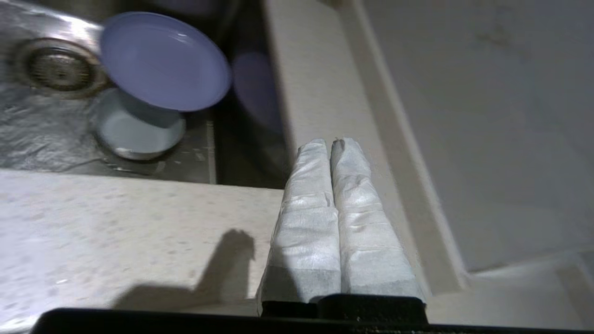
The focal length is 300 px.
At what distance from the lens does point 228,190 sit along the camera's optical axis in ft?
0.863

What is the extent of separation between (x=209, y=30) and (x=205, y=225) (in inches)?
17.73

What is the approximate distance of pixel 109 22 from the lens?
442 mm

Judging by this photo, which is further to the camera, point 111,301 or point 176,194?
point 176,194

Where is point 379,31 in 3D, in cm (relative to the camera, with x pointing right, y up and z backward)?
(13.5, 22.5, -49.1)

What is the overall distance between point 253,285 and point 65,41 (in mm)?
504

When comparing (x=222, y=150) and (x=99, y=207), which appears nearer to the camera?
(x=99, y=207)

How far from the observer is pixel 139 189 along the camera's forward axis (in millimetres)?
226

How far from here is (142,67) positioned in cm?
45.6

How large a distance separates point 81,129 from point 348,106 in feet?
1.265

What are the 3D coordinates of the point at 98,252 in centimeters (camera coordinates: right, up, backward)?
(-13.0, -5.5, -19.4)

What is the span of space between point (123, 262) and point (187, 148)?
33.2cm

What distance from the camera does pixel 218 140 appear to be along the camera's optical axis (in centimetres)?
52.8

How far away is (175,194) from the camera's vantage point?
238 mm

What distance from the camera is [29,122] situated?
0.397 m

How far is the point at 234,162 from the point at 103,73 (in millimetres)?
265

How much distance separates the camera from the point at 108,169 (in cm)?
42.3

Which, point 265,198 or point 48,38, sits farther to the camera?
point 48,38

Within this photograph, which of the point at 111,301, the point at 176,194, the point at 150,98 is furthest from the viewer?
the point at 150,98

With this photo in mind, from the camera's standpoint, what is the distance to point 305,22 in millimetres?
478

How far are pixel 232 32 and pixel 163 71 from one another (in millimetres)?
145

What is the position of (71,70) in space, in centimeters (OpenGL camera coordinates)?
(-35.0, 15.2, -46.1)

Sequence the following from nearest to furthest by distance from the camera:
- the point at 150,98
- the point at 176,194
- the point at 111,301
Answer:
the point at 111,301 → the point at 176,194 → the point at 150,98
